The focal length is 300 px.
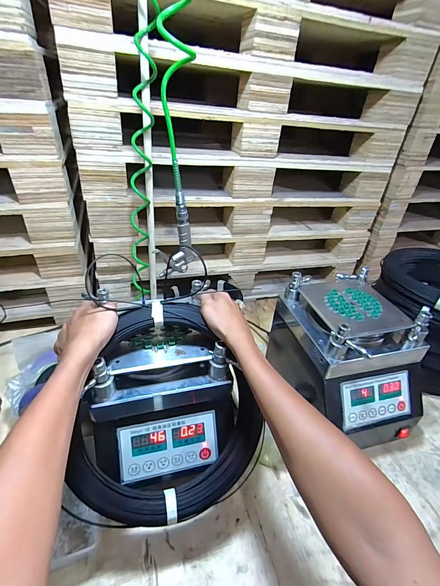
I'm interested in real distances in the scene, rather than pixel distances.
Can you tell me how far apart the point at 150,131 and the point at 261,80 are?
0.318m

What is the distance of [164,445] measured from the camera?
18.55 inches

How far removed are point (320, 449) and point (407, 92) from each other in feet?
3.552

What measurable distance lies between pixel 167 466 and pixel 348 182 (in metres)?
1.087

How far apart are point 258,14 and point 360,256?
889 mm

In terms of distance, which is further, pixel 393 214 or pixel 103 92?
pixel 393 214

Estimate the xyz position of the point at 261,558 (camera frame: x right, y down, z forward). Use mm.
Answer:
(66, 428, 480)

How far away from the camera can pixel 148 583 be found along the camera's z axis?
446 millimetres

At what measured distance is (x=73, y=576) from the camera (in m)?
0.449

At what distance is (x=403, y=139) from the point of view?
1004mm

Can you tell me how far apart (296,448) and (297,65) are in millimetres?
868

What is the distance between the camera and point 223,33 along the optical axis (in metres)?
0.884

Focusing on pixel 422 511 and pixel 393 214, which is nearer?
pixel 422 511

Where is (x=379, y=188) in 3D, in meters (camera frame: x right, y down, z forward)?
(0.583, -0.382, 1.093)

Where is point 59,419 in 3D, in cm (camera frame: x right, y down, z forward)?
(-15.3, 12.0, 28.3)

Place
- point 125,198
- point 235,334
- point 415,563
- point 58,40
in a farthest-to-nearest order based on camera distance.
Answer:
point 125,198, point 58,40, point 235,334, point 415,563

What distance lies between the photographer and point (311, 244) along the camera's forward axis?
1244 mm

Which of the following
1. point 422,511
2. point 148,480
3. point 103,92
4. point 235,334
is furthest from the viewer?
point 103,92

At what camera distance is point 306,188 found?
1135 mm

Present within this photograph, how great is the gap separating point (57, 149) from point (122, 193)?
0.184m

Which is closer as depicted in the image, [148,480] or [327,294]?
[148,480]

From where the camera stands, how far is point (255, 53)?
762mm

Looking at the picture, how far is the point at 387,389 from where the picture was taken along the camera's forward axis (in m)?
0.580
